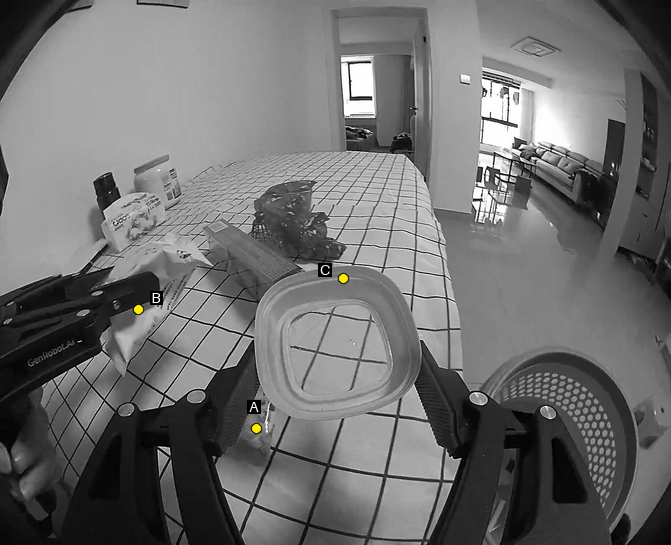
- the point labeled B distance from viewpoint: 12.8cm
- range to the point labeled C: 13.3cm
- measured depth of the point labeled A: 15.1cm
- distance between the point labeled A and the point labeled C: 11.8cm
